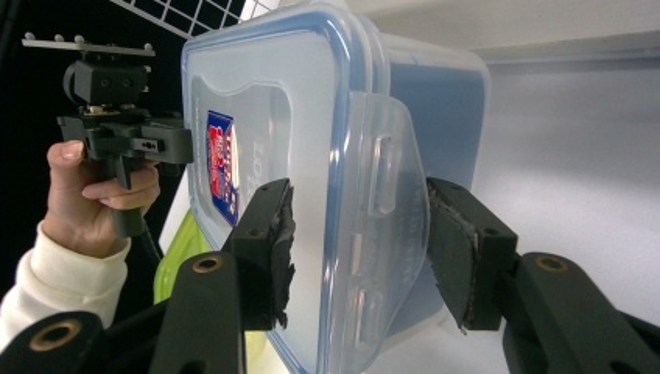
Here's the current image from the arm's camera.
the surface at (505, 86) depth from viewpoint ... 15.6 cm
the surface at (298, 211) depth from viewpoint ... 10.2 cm
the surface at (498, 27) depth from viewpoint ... 15.0 cm
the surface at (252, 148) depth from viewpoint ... 16.5 cm
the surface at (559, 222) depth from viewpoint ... 12.7 cm
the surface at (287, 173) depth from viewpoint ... 11.8 cm
